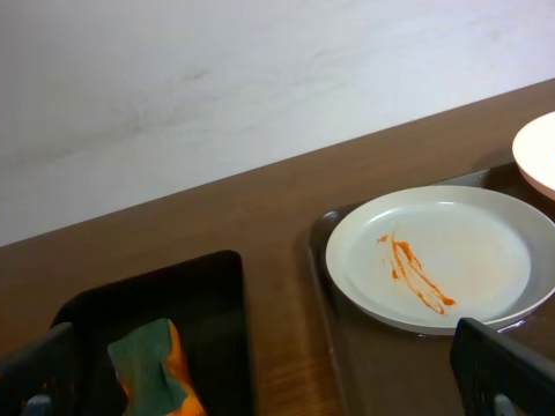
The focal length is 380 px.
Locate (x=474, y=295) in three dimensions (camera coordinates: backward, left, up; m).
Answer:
(-0.295, -0.154, -0.068)

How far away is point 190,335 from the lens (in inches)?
13.35

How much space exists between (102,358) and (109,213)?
0.341 m

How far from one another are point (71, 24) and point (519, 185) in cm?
58.0

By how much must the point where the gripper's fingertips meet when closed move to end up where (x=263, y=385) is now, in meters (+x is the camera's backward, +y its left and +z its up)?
(-0.183, 0.008, -0.098)

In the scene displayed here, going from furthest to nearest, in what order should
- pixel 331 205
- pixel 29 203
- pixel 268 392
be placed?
pixel 29 203 > pixel 331 205 > pixel 268 392

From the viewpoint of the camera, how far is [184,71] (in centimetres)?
53.7

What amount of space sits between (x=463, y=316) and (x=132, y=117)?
50.1 cm

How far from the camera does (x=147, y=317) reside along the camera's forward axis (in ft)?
1.225

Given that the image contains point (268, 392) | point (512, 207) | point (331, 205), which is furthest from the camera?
point (331, 205)

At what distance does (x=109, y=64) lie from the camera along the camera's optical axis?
52.0 centimetres

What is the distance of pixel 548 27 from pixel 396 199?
1.407 feet

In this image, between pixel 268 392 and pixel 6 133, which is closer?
pixel 268 392

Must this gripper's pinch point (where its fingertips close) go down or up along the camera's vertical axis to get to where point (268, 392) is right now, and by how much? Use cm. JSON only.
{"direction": "down", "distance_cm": 10.0}

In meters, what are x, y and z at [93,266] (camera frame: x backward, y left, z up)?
(-0.496, 0.247, -0.078)

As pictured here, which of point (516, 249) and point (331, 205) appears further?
point (331, 205)

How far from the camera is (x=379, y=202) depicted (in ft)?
1.337

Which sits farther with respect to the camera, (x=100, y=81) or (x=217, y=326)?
(x=100, y=81)

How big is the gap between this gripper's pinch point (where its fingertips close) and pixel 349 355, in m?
0.208

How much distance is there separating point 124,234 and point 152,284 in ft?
0.706

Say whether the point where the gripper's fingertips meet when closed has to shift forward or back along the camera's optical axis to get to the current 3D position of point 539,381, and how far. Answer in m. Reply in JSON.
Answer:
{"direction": "back", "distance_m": 0.028}

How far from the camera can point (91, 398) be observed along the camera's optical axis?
0.307 m

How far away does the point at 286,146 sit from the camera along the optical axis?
2.012 ft

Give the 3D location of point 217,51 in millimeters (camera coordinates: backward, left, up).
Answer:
(-531, 85, 223)

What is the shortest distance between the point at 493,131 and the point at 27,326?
2.092ft

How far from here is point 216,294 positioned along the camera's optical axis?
1.230 ft

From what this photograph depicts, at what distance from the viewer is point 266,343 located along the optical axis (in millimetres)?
311
